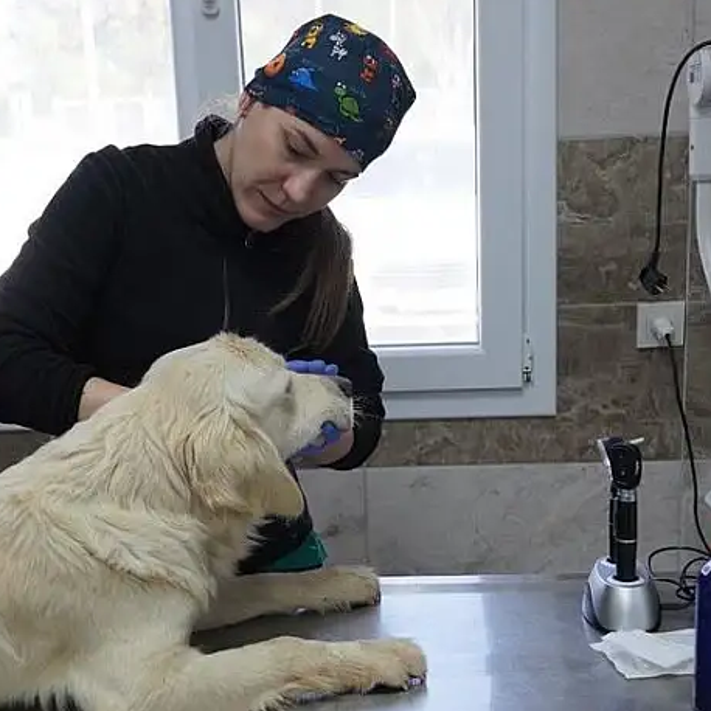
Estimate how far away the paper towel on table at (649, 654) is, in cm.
155.8
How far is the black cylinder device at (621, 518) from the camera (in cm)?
167.2
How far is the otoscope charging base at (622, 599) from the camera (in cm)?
168.0
